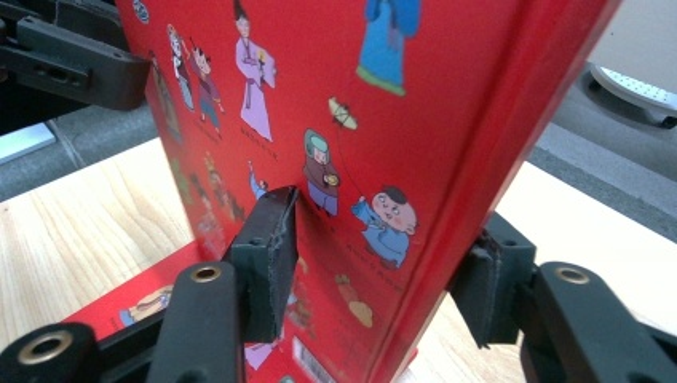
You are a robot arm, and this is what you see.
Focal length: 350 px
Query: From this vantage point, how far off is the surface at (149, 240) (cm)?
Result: 29.8 cm
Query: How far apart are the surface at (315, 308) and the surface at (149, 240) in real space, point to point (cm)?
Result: 21.4 cm
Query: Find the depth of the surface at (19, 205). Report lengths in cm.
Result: 31.9 cm
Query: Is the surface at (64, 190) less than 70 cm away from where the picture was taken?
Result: Yes
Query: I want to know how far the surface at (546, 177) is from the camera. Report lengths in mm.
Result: 375 mm
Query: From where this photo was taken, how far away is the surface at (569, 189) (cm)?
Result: 36.4 cm
